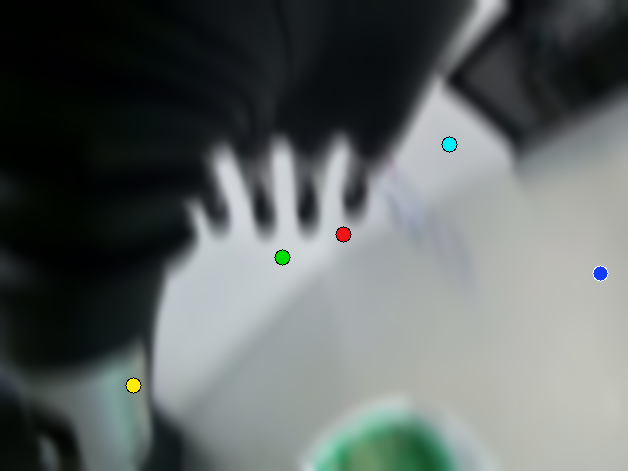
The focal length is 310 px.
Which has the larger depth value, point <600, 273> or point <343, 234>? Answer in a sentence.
Point <343, 234> is more distant.
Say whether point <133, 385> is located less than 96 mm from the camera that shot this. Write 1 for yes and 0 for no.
1
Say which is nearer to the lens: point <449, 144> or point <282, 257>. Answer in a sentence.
The nearer one is point <449, 144>.
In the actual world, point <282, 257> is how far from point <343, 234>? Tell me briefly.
Around 170 mm.
